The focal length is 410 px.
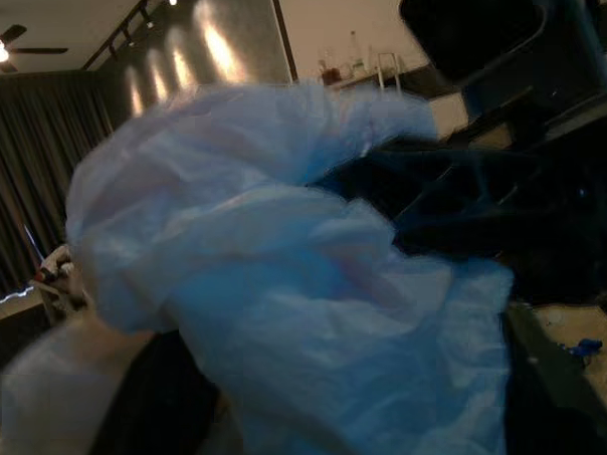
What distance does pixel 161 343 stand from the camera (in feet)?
0.214

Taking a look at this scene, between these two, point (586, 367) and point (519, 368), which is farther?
point (586, 367)

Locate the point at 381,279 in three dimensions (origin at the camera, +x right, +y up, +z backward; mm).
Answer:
(13, -9, -70)

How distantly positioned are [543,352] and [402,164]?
4.1 cm

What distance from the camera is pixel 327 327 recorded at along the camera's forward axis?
0.199 ft

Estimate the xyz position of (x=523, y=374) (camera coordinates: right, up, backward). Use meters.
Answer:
(0.036, -0.024, -0.065)

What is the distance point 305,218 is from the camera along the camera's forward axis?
0.213ft

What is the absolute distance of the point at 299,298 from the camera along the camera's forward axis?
0.063 meters

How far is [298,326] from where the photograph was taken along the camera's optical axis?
0.061m

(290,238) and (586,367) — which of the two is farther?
(586,367)

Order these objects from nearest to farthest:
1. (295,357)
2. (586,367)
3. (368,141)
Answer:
1. (295,357)
2. (368,141)
3. (586,367)

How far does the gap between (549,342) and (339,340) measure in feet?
0.117

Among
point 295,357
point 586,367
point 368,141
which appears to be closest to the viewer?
point 295,357

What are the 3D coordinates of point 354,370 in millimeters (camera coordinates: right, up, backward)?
(8, -22, -63)

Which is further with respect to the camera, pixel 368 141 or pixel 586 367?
pixel 586 367

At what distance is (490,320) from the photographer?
2.66 inches

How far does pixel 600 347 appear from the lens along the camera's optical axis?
0.445 meters

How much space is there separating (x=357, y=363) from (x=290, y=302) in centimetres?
1.4

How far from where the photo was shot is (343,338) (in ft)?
0.200

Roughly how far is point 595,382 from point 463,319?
46.0 centimetres

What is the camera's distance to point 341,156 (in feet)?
0.263

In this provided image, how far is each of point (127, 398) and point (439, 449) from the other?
50 mm
